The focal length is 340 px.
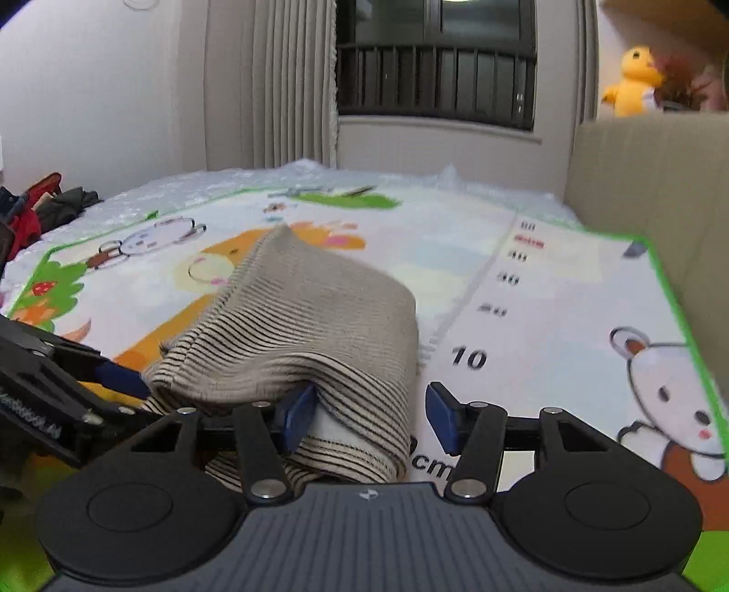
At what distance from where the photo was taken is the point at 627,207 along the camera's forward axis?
1.861 ft

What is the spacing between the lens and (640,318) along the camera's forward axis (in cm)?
32.2

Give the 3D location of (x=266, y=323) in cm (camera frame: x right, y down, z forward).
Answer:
(-5.4, 0.7, 17.2)

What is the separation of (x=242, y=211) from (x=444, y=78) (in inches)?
71.92

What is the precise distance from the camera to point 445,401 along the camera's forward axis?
10.8cm

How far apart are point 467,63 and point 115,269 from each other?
225.9 centimetres

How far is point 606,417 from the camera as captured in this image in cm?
21.1

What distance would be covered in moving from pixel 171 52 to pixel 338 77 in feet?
3.766

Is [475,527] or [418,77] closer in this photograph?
[475,527]

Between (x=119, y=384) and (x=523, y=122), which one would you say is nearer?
(x=119, y=384)

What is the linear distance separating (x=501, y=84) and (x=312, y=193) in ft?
5.512

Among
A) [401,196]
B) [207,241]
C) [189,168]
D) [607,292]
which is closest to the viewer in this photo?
[607,292]

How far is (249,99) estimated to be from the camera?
2.020 meters

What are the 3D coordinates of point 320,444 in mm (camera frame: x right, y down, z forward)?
(-20, 55, 129)

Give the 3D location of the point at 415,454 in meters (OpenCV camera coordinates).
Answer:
(0.029, 0.091, 0.197)

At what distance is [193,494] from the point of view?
1.95 inches

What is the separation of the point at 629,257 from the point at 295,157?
216.9 cm

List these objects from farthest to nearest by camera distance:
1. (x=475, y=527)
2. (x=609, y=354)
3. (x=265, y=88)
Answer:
(x=265, y=88), (x=609, y=354), (x=475, y=527)

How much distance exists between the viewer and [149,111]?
133.2cm

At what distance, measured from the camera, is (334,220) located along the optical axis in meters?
0.693

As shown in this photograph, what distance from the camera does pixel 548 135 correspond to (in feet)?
5.426

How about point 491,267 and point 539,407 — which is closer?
point 539,407

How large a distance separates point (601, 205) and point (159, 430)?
3.315 feet
